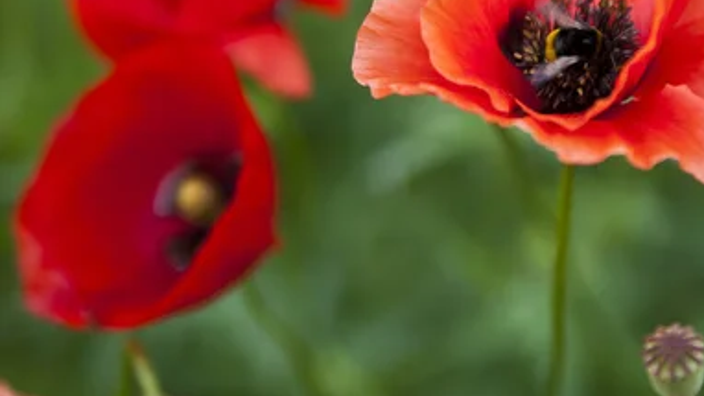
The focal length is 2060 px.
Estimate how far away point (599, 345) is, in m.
0.509
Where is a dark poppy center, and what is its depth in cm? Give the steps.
Position in the image: (574, 48)
Edges: (531, 83), (625, 0)
Size in the image = √((625 − 531)² + (83 − 0)²) = 125 px
Physical size ≈ 2.1 cm
Depth = focal length × physical size / size in the image = 2060 × 2.1 / 125 = 34.6 cm
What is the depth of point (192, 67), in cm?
38.3
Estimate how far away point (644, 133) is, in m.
0.320
